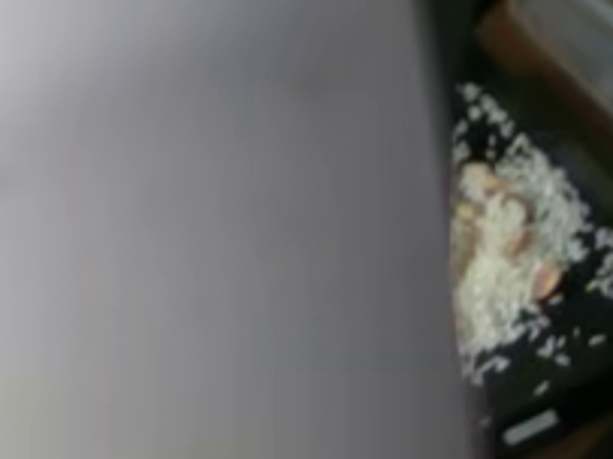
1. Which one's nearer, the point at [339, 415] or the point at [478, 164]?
point at [339, 415]
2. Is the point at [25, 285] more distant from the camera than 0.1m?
No
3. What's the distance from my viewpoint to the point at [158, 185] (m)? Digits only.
0.08
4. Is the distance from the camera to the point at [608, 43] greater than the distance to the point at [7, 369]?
Yes
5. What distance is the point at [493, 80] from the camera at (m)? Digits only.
0.65
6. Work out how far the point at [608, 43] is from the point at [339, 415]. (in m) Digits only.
0.52
